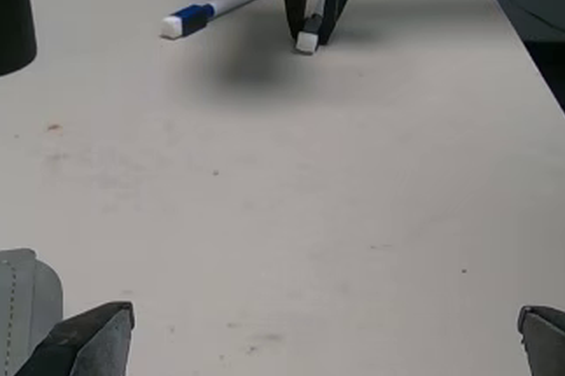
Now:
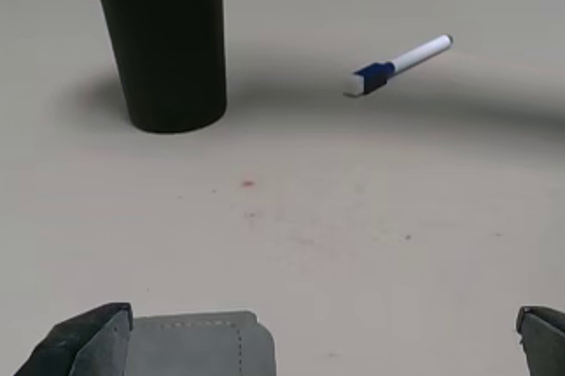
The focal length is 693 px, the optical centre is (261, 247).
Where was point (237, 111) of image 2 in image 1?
[46, 56]
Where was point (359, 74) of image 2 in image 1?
[177, 16]
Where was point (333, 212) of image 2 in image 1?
[140, 153]
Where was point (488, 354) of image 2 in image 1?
[285, 280]
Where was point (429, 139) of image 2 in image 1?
[244, 79]
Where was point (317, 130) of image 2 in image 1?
[131, 73]
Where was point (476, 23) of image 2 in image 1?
out of view
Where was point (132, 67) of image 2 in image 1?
out of view
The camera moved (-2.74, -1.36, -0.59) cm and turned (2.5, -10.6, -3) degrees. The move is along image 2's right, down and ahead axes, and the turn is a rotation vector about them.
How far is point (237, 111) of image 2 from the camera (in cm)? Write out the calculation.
Match in image 1: (46, 56)
Lens distortion: small
Corrected for the turn = (46, 56) rotated by (-2.5, 10.6, 3) degrees = (191, 87)
Disparity in x = 191 - 237 = -46 px
Pixels from centre = 191 - 261 = -70 px
Depth = (focal length · move right - pixels from centre · move ahead) / disparity = (693 · (-2.74) - (-70) · (-0.59)) / (-46) = (-1898.82 - 41.3) / (-46) = -1940.12 / (-46) = 42.2 cm
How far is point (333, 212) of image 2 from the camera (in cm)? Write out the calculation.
Match in image 1: (140, 153)
Lens distortion: small
Corrected for the turn = (140, 153) rotated by (-2.5, 10.6, 3) degrees = (274, 182)
Disparity in x = 274 - 333 = -59 px
Pixels from centre = 274 - 261 = 13 px
Depth = (focal length · move right - pixels from centre · move ahead) / disparity = (693 · (-2.74) - 13 · (-0.59)) / (-59) = (-1898.82 - (-7.67)) / (-59) = -1891.15 / (-59) = 32.1 cm
